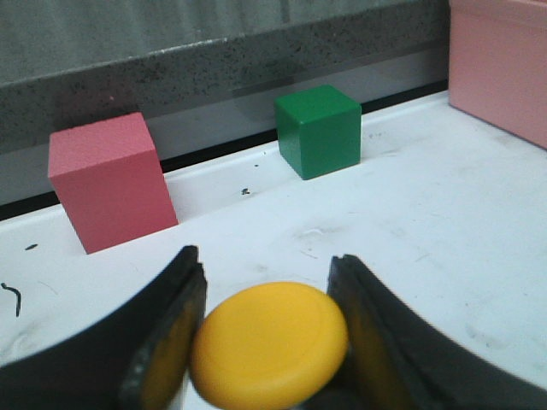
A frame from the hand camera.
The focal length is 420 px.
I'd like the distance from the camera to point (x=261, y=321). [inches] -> 4.0 in.
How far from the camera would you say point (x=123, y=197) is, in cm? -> 25.3 cm.
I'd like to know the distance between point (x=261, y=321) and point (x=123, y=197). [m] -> 0.178 m.
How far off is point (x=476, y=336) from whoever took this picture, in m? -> 0.193 m.
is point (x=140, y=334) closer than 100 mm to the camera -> Yes.
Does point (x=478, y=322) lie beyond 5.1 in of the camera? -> Yes.
